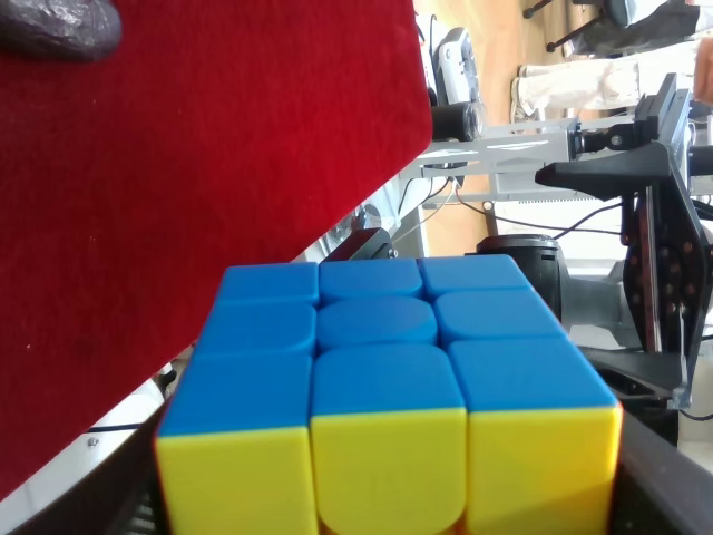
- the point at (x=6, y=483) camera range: 14.0 inches
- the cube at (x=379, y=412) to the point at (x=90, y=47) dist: 13.6 inches
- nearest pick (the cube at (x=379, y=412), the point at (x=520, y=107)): the cube at (x=379, y=412)
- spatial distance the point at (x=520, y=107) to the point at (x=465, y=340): 182.9 inches
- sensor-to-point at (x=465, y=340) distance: 3.5 inches
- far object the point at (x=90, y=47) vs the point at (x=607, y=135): the point at (x=607, y=135)
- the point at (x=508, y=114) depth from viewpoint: 174.6 inches
